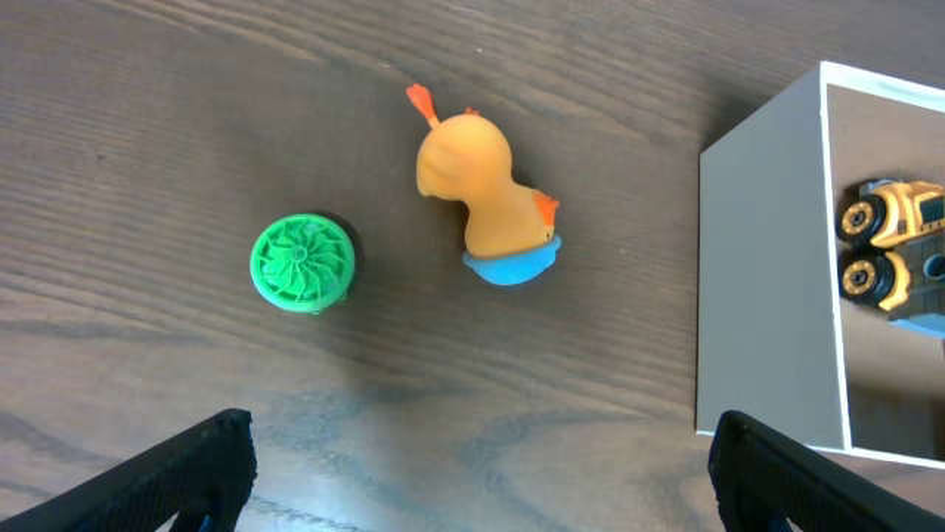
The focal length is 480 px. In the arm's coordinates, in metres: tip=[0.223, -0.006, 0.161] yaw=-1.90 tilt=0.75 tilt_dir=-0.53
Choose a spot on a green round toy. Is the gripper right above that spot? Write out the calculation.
Green round toy: at (303, 250)
Spot straight below the gripper: (415, 414)
Error right in the picture ≈ -0.062 m
Error up in the picture ≈ 0.080 m
Picture right, in the arm's axes = (cos(yaw), sin(yaw)) = (cos(-1.90), sin(-1.90)) = (-0.323, -0.946)
Picture up, in the arm's axes = (-sin(yaw), cos(yaw)) = (0.946, -0.323)
Move = error right × picture right + error up × picture up = -0.062 × (-0.323, -0.946) + 0.080 × (0.946, -0.323) = (0.096, 0.033) m
Target = tip + move = (0.223, -0.006) + (0.096, 0.033) = (0.319, 0.027) m
Distance to move = √(0.096² + 0.033²) = 0.102 m
Lined up (within 0.02 m)? 0.102 ≥ 0.02, so no
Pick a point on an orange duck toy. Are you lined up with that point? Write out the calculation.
Orange duck toy: at (464, 160)
Spot straight below the gripper: (415, 414)
Error right in the picture ≈ 0.017 m
Error up in the picture ≈ 0.127 m
Picture right, in the arm's axes = (cos(yaw), sin(yaw)) = (cos(-1.90), sin(-1.90)) = (-0.323, -0.946)
Picture up, in the arm's axes = (-sin(yaw), cos(yaw)) = (0.946, -0.323)
Move = error right × picture right + error up × picture up = 0.017 × (-0.323, -0.946) + 0.127 × (0.946, -0.323) = (0.115, -0.057) m
Target = tip + move = (0.223, -0.006) + (0.115, -0.057) = (0.338, -0.063) m
Distance to move = √(0.115² + (-0.057)²) = 0.128 m
Lined up (within 0.02 m)? 0.128 ≥ 0.02, so no
